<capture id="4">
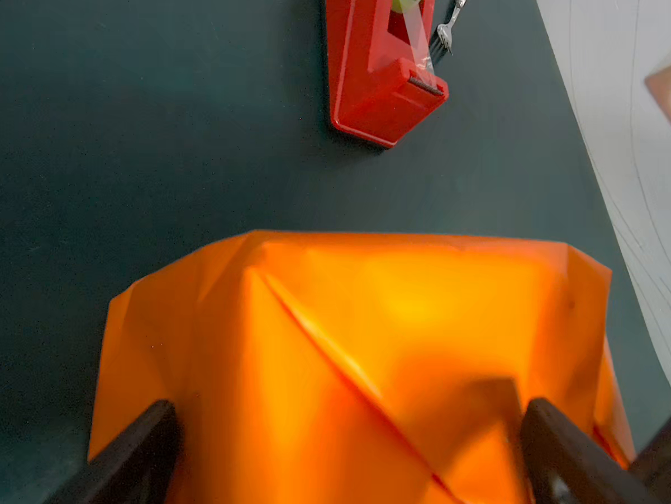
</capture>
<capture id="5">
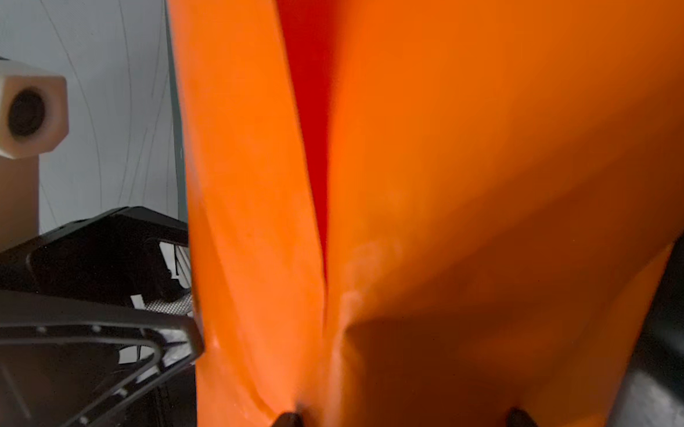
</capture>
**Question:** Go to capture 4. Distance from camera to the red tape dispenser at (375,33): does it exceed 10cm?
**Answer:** Yes

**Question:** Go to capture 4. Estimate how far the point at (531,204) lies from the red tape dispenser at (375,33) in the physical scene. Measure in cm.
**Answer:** 29.1cm

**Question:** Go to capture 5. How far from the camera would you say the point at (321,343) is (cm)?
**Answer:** 8.3cm

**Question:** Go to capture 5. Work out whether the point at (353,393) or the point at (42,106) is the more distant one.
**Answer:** The point at (42,106)

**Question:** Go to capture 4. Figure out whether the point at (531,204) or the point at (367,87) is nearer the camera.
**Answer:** The point at (367,87)

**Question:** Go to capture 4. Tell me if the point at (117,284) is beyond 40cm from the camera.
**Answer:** No

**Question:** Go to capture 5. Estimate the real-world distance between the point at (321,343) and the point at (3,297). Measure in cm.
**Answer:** 14.0cm

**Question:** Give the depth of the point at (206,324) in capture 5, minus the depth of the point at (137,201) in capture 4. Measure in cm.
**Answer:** -2.3cm

